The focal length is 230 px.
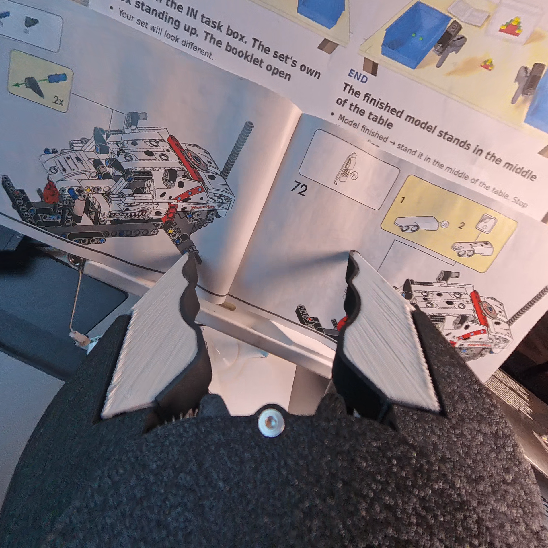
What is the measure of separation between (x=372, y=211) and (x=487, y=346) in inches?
4.83

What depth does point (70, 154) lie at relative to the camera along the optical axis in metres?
0.137

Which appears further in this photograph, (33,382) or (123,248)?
(33,382)

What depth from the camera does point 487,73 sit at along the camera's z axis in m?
0.119

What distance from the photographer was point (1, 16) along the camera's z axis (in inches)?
4.83

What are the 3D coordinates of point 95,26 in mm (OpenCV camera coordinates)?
(-93, -129, 121)

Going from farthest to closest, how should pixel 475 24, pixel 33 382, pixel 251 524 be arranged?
pixel 33 382, pixel 475 24, pixel 251 524

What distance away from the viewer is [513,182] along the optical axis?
13.0cm

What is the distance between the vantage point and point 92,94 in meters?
0.129

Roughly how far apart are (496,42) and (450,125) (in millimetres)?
40

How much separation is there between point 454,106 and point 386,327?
12.9 centimetres

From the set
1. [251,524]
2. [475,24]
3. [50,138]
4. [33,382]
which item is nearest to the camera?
[251,524]

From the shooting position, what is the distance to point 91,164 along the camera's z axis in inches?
5.43

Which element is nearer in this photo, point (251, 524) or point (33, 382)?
point (251, 524)

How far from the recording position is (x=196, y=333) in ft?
0.256

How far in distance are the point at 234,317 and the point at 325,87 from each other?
0.143m

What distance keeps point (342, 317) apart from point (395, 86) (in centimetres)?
13.5

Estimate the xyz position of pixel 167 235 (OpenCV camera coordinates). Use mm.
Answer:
(-68, -25, 147)

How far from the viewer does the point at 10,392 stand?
0.214 meters

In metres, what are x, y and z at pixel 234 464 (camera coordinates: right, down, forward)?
(-0.008, 0.038, 0.045)

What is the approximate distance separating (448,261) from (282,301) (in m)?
0.107

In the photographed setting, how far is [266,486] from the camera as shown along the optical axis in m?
0.043

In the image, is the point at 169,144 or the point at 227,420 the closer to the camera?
the point at 227,420
